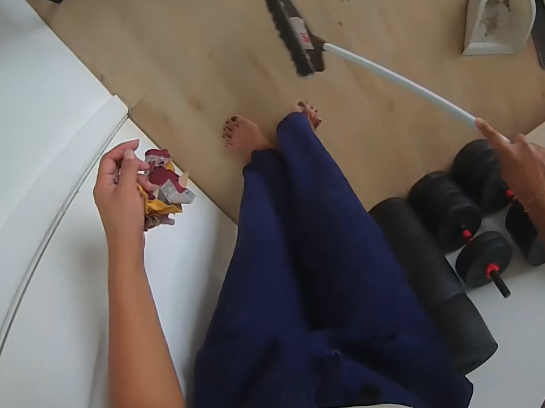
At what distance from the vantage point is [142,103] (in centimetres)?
82.3

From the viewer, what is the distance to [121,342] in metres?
0.311

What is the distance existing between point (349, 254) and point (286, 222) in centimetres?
14.7

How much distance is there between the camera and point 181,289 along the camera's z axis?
0.644 meters

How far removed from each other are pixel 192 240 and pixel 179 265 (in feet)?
0.315

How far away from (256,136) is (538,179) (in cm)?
70.0

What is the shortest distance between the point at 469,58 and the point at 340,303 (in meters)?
0.865

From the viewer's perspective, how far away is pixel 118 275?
328 mm

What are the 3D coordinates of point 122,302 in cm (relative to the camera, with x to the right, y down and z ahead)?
(-16.2, 10.5, 32.4)

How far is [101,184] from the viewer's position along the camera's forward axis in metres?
0.343

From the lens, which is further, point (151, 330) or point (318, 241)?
point (318, 241)

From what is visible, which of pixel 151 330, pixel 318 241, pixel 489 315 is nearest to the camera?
pixel 151 330

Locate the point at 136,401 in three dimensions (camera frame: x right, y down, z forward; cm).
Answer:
(-14.1, 20.1, 27.8)

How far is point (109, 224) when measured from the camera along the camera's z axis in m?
0.333

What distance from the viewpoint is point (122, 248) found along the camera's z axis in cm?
32.9

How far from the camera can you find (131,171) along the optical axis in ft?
1.157

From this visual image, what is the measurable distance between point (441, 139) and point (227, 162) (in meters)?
0.679

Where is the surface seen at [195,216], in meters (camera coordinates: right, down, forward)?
(-0.199, 0.031, 0.855)

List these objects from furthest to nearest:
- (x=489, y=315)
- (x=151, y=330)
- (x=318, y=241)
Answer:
(x=489, y=315), (x=318, y=241), (x=151, y=330)

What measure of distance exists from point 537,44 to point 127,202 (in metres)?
1.291

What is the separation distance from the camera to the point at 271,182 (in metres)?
0.734
